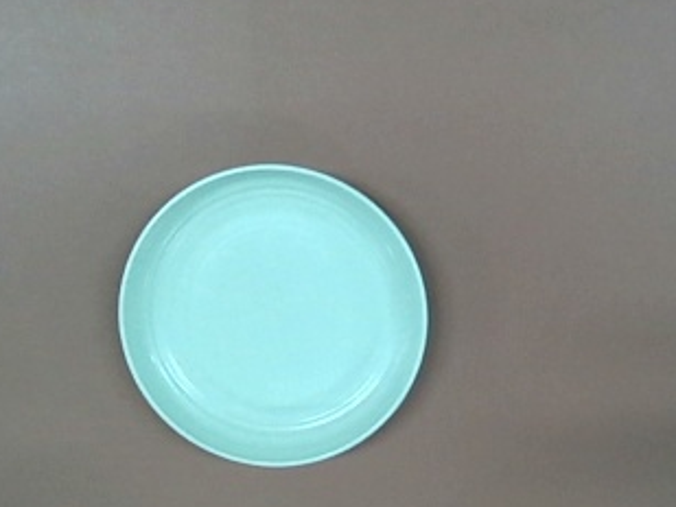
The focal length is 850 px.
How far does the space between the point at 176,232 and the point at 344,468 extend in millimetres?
198

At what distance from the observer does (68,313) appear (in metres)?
0.582

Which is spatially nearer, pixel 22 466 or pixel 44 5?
pixel 44 5

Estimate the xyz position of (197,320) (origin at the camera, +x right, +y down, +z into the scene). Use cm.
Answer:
(-9.3, 4.5, 57.0)

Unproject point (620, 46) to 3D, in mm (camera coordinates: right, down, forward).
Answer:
(179, -131, 534)

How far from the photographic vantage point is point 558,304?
55.7 centimetres

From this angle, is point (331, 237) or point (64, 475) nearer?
point (331, 237)

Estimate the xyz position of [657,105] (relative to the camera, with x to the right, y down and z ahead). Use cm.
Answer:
(20.5, -9.4, 53.7)

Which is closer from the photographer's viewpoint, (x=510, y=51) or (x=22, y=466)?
(x=510, y=51)

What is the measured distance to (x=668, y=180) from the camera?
54.2 cm

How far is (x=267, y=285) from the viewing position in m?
0.564

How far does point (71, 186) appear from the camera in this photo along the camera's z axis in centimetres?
57.1

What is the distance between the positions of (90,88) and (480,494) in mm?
378

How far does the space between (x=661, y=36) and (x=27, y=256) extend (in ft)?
1.441

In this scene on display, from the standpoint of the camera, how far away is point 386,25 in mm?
543

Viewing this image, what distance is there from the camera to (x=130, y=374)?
0.585 m

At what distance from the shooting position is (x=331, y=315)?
22.21 inches

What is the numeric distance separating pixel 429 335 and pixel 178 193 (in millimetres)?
192

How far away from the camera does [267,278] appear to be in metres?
0.564

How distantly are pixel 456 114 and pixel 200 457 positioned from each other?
0.957 feet

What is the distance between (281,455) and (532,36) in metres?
0.318
